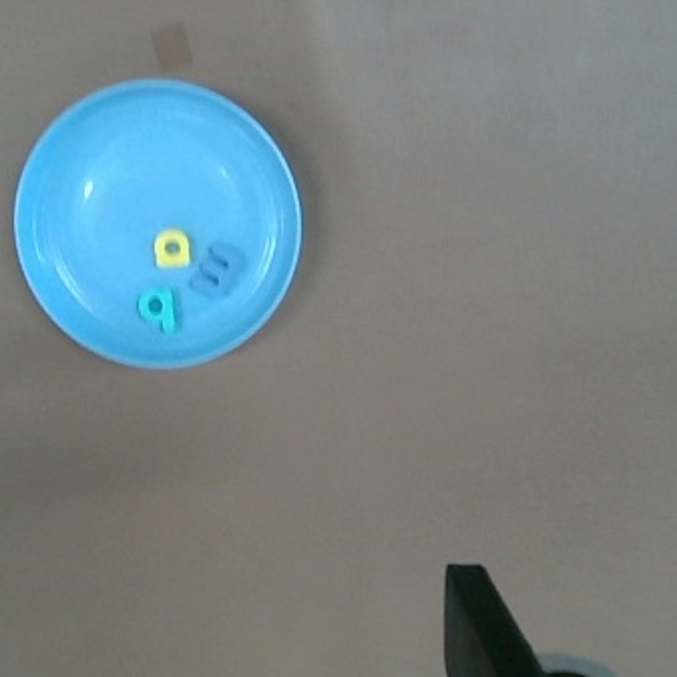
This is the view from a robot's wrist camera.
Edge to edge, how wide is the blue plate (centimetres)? About 19.8cm.
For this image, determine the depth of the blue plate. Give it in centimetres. About 54.8cm.
